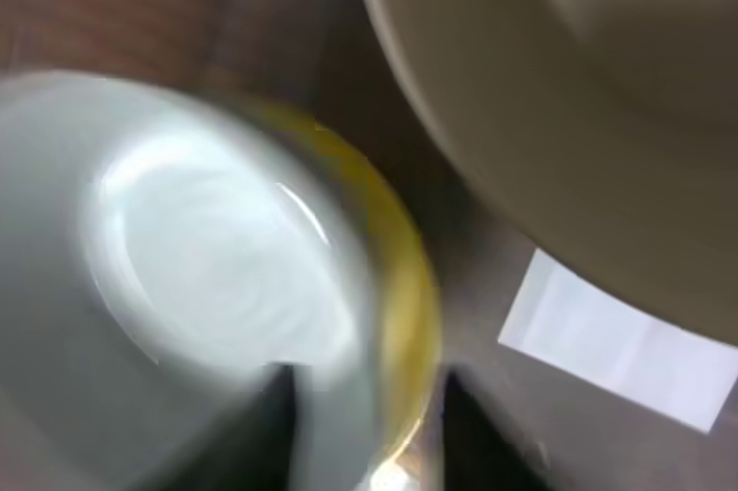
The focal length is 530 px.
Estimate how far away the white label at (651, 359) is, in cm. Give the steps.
Actual span ≈ 7.4 cm
Edges: (516, 294), (727, 397)
Span in pixels = √((727 − 516)² + (397 − 294)²) = 235 px
Depth = focal length × actual span / span in pixels = 530 × 7.4 / 235 = 16.7 cm
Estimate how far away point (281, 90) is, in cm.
19.9
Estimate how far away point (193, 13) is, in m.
0.205
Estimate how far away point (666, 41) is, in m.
0.159
